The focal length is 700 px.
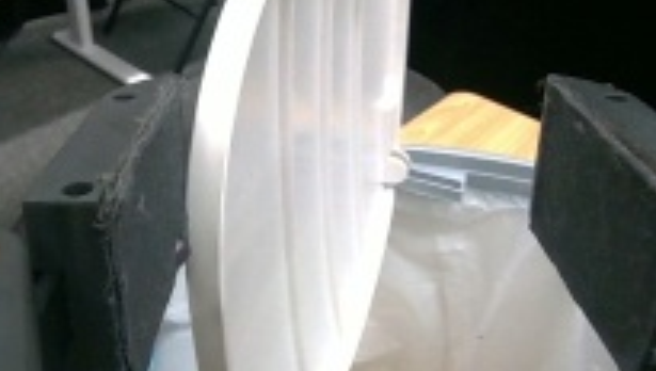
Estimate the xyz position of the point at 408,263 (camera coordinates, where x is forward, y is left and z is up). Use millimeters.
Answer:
(316, -36, -35)

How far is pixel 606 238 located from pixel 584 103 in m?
0.020

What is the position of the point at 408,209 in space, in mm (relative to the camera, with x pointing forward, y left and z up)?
(291, -33, -10)

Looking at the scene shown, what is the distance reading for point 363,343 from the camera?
0.340m

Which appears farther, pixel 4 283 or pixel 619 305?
pixel 619 305

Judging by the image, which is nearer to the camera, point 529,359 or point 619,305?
point 619,305

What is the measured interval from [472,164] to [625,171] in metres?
0.192

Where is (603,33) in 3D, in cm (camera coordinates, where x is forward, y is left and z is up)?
(134.0, -53.5, 29.7)

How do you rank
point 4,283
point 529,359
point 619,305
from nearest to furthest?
1. point 4,283
2. point 619,305
3. point 529,359

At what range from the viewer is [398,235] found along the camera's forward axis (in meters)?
0.305

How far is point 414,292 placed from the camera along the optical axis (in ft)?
1.065

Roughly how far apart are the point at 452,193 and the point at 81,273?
0.217 m

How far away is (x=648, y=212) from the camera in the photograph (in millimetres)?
81

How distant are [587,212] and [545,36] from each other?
4.845ft

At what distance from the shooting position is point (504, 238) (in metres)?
0.292

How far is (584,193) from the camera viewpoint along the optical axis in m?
0.097

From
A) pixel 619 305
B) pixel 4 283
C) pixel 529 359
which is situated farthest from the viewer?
pixel 529 359

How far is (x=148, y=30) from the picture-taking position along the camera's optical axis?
90.51 inches

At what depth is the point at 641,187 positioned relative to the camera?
3.26 inches

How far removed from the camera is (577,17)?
1379mm

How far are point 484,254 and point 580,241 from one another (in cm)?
20.5
